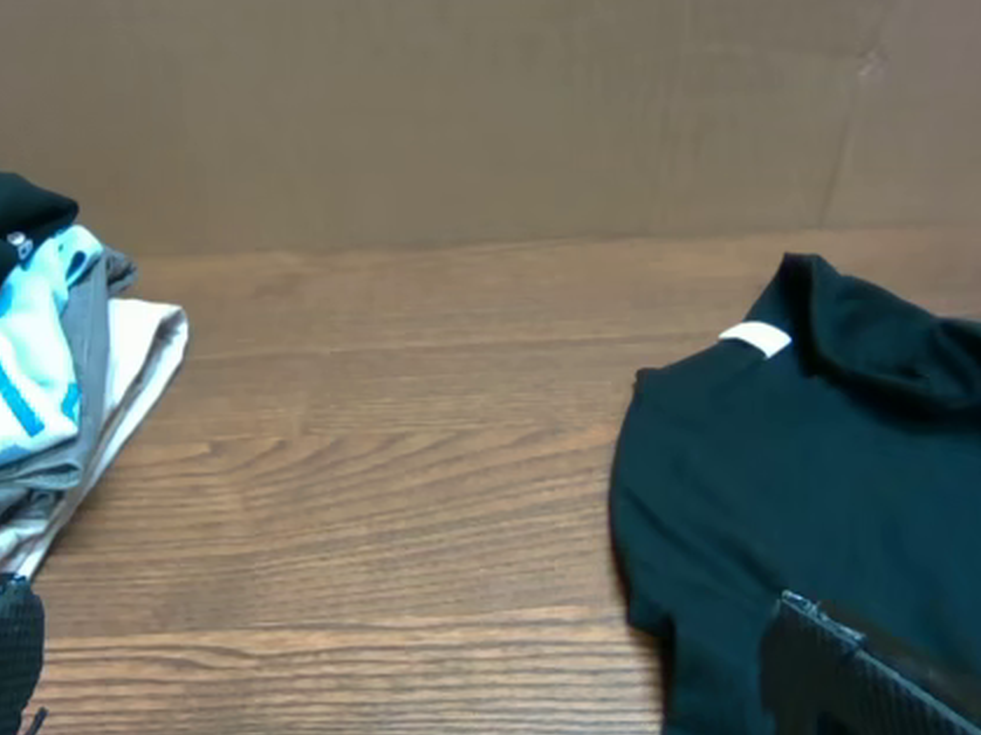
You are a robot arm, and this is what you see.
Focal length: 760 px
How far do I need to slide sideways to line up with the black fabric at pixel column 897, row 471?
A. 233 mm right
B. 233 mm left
A

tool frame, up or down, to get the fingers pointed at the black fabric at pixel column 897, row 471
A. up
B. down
B

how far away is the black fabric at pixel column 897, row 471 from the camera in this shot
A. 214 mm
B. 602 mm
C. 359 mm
C

